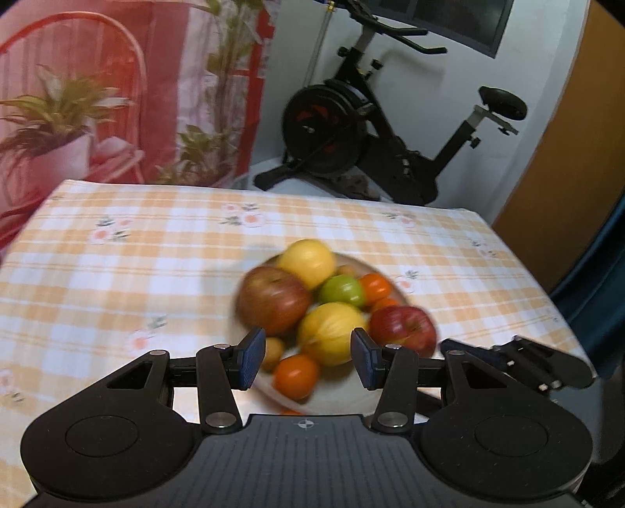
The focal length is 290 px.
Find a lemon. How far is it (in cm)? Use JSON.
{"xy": [324, 334], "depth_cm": 22.2}
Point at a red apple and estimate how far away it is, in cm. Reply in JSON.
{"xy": [272, 299], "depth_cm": 23.7}
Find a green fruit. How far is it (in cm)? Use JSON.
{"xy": [339, 288], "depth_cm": 27.9}
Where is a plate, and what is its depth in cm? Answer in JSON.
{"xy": [339, 392], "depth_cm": 24.4}
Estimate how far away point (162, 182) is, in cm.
68.6
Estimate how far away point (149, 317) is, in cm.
25.7
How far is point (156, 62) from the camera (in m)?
0.45
